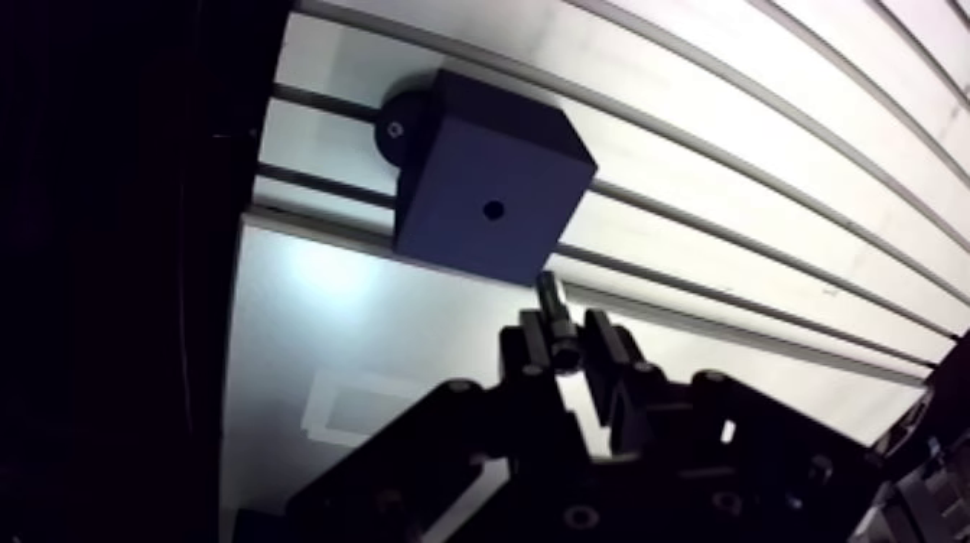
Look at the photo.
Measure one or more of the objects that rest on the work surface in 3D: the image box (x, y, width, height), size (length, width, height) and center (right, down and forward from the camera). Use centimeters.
- dark block with hole: [394, 71, 202, 213], [7.9, 7.7, 6.8], [-0.2, -5.1, 27.7] cm

